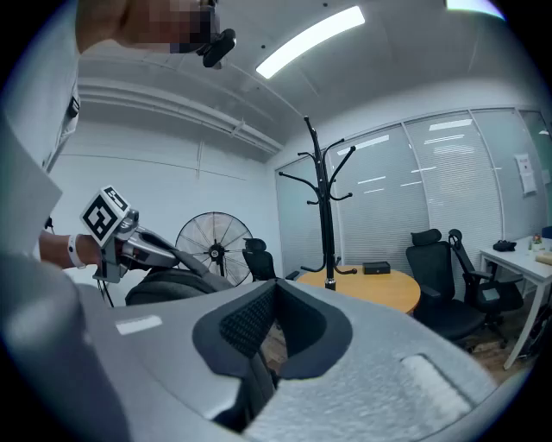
**how far away is the backpack at [172, 288] from the camera in this shot**
16cm

**Let me know the depth of point [215, 238].**
116cm

**What's the camera depth reading for point [352, 219]?**
149cm

**Is point [194, 229] nearer the camera than point [241, 185], or is it the reverse?**
point [194, 229]

